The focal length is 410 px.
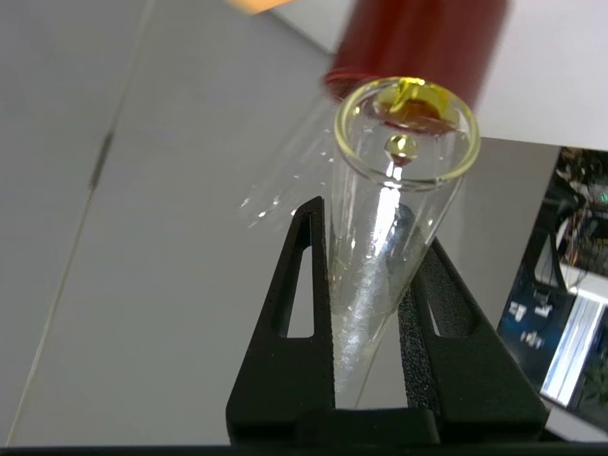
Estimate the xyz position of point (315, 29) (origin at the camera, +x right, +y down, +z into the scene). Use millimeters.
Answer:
(11, -180, 369)

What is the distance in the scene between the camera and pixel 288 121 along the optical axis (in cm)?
41.5

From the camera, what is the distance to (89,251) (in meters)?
0.339

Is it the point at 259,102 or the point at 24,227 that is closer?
the point at 24,227

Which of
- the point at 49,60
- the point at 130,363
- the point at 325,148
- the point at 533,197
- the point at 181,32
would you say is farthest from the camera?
the point at 533,197

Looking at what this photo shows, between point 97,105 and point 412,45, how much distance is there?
246 millimetres

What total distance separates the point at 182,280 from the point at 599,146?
0.437m

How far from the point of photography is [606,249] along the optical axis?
7.132 feet

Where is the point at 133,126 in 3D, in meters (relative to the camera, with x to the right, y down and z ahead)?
(-0.136, -0.081, 0.333)

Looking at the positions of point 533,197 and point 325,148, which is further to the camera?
point 533,197

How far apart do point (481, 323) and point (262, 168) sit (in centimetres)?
35.3

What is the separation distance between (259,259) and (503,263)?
1.878 feet

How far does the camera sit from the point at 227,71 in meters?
0.364

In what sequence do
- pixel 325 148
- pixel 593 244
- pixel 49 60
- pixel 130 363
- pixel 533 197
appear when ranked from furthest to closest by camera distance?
1. pixel 593 244
2. pixel 533 197
3. pixel 325 148
4. pixel 130 363
5. pixel 49 60

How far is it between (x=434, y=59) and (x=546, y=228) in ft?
8.510

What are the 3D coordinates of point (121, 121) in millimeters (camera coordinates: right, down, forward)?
(-143, -84, 327)

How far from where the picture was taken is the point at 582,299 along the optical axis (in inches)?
93.86

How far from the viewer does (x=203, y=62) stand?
1.148ft

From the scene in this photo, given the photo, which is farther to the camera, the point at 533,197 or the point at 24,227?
the point at 533,197

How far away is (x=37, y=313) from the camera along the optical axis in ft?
1.077

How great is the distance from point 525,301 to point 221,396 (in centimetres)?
266.9

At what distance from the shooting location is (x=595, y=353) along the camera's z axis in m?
2.346

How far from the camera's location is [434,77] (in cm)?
17.4
